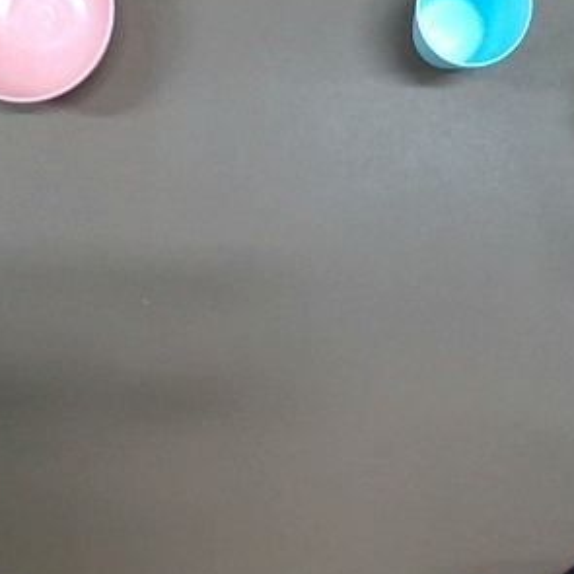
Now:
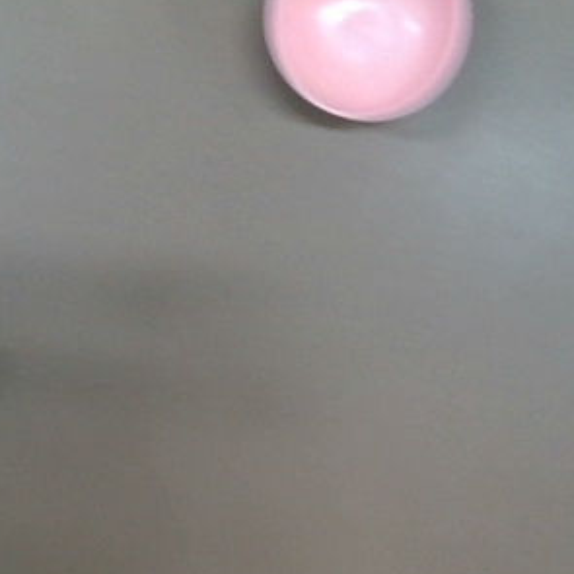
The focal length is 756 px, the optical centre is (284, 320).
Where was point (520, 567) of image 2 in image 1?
[276, 524]
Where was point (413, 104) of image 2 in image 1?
[82, 82]
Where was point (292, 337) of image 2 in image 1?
[20, 324]
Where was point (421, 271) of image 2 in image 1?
[133, 246]
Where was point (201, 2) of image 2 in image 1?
out of view
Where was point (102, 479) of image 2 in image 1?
out of view
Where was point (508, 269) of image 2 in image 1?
[218, 235]
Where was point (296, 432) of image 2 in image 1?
[39, 417]
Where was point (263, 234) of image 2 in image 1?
out of view
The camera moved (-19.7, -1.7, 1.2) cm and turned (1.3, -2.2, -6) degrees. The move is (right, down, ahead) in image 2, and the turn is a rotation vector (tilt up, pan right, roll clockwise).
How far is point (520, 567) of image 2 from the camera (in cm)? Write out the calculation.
In image 1: (276, 524)
Lens distortion: small
With the camera's turn undone = (276, 524) rotated by (-1.3, 2.2, 6) degrees = (283, 542)
Disparity in x = 283 − 520 = -237 px
Pixels from centre = 283 − 284 = -1 px
Depth = (focal length × move right − pixels from centre × move ahead) / disparity = (756 × (-19.7) − (-1) × 1.2) / (-237) = (-14893.2 − (-1.2)) / (-237) = -14892 / (-237) = 62.8 cm
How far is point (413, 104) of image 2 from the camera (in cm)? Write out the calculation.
In image 1: (82, 82)
Lens distortion: small
With the camera's turn undone = (82, 82) rotated by (-1.3, 2.2, 6) degrees = (139, 85)
Disparity in x = 139 − 413 = -274 px
Pixels from centre = 139 − 284 = -145 px
Depth = (focal length × move right − pixels from centre × move ahead) / disparity = (756 × (-19.7) − (-145) × 1.2) / (-274) = (-14893.2 − (-174)) / (-274) = -14719.2 / (-274) = 53.7 cm
